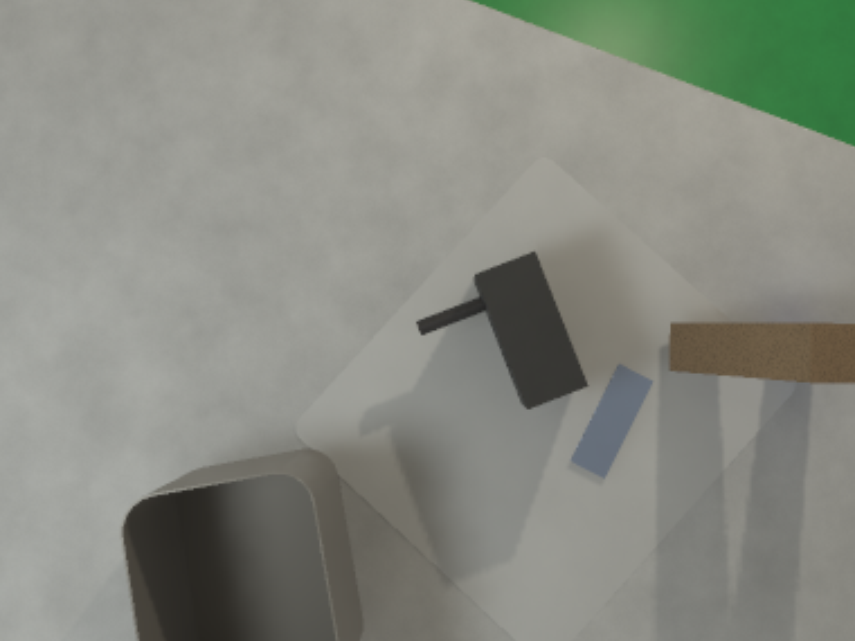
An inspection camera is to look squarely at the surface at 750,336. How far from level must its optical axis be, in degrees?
20°
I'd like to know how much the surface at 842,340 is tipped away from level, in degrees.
20°
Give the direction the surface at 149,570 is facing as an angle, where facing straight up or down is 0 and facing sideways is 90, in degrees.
90°
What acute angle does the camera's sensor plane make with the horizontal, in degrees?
2°
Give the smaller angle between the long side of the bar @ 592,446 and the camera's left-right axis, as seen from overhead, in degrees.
63°
